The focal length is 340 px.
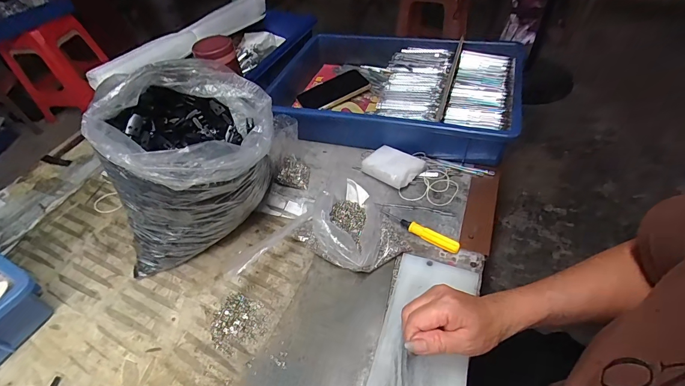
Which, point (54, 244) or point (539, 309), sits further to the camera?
point (54, 244)

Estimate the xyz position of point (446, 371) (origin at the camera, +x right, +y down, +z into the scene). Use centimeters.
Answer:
(10.3, 17.7, 33.4)

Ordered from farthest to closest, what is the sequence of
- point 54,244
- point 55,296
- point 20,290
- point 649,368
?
point 54,244 → point 55,296 → point 20,290 → point 649,368

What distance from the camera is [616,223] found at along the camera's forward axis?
1.040m

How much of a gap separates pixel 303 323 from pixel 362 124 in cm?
30.6

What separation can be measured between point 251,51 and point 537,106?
1132mm

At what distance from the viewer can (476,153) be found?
1.689 ft

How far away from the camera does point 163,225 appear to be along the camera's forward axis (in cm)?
39.5

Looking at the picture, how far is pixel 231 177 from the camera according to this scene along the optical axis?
0.357m

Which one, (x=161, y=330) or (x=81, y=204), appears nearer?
(x=161, y=330)

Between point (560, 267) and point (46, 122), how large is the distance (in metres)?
2.328

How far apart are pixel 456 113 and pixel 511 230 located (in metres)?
0.703

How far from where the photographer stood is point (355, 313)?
0.403m

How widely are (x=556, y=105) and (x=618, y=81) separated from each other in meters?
0.213

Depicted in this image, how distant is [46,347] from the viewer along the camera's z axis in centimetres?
40.6

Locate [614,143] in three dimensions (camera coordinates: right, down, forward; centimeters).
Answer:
(97.6, -17.7, 120.6)

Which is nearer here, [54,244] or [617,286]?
[617,286]

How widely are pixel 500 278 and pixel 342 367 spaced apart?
2.681 ft

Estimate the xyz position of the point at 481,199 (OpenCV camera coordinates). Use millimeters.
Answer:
(204, 10, 495)

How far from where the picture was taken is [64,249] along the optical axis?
0.499 m

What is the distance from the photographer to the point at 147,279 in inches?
18.03

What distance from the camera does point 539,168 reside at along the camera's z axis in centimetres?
121.6

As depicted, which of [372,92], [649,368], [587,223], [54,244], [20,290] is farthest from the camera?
[587,223]
